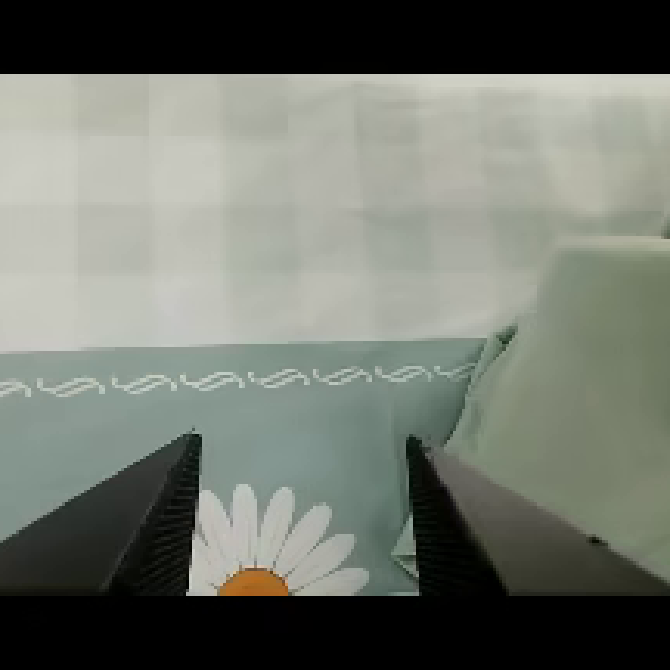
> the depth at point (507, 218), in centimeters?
Close to 44.2 centimeters.
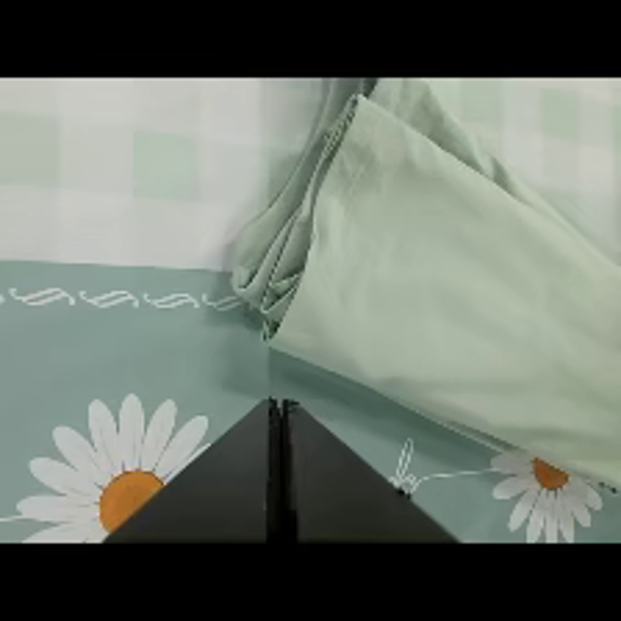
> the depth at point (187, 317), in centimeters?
Close to 38.2 centimeters.
